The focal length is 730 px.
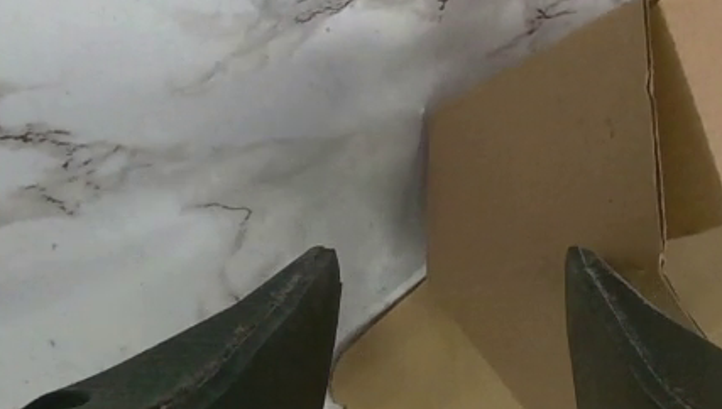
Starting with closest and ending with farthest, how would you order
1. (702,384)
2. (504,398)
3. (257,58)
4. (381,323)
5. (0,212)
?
(702,384) < (0,212) < (257,58) < (381,323) < (504,398)

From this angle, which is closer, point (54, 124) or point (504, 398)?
point (54, 124)

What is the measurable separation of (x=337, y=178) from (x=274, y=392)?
0.360ft

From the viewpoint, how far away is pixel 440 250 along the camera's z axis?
8.00 inches

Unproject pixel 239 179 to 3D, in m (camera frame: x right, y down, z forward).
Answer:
(-0.030, -0.006, 0.194)

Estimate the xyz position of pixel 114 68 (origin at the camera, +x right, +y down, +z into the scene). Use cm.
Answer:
(-5.4, -3.0, 17.2)

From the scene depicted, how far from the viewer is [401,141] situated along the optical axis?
21.8 centimetres

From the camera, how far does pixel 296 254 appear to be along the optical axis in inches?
8.23

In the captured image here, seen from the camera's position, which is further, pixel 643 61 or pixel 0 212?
pixel 0 212

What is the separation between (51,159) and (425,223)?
10.7 cm

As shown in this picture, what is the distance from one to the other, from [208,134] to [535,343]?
0.097 m

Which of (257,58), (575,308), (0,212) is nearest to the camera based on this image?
(575,308)

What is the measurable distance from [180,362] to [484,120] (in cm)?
11.4

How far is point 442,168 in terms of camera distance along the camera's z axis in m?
0.204

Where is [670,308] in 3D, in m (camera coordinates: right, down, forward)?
(0.062, 0.021, 0.140)

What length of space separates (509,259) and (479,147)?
31 mm

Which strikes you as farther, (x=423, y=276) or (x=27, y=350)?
(x=423, y=276)

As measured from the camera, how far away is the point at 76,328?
0.601 ft

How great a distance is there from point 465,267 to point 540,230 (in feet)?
0.102

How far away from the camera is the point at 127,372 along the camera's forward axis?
91 mm

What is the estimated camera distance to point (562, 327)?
17.1 cm

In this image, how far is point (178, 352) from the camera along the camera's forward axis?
0.097 metres

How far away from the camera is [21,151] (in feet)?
0.549
